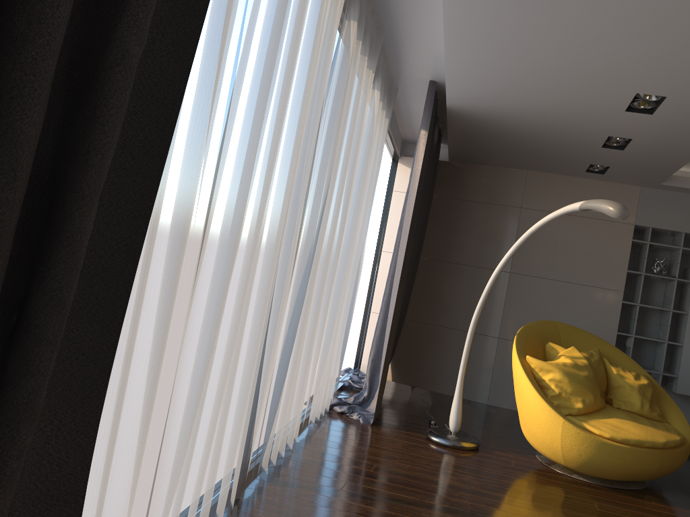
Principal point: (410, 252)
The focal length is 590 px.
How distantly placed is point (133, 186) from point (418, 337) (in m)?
5.52

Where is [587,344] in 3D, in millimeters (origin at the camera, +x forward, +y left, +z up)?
(4897, -1467, -758)

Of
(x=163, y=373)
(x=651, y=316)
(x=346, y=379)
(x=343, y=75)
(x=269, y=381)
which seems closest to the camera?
(x=163, y=373)

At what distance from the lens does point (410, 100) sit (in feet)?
17.2

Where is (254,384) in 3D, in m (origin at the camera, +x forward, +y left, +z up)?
(2.52, 0.66, -0.56)

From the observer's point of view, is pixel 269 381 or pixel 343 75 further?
pixel 343 75

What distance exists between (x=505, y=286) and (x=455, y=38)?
3363mm

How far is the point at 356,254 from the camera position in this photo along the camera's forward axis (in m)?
4.59

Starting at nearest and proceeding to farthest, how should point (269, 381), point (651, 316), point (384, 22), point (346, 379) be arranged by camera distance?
point (269, 381)
point (384, 22)
point (346, 379)
point (651, 316)

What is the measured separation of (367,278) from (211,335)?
14.1ft

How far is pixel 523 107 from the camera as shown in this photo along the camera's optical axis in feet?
14.1

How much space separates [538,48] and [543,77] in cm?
43

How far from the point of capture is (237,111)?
193cm

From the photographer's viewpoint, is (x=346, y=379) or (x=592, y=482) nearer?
(x=592, y=482)

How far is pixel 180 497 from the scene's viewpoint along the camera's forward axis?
193 centimetres

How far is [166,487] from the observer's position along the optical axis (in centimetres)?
182

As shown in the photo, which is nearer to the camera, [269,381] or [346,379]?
[269,381]

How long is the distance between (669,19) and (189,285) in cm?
239

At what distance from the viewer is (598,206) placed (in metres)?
3.38

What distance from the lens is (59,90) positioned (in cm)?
91

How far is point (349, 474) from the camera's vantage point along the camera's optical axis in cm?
326

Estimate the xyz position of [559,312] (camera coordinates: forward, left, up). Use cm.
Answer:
(611, -154, -61)

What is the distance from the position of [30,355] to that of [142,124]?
45cm
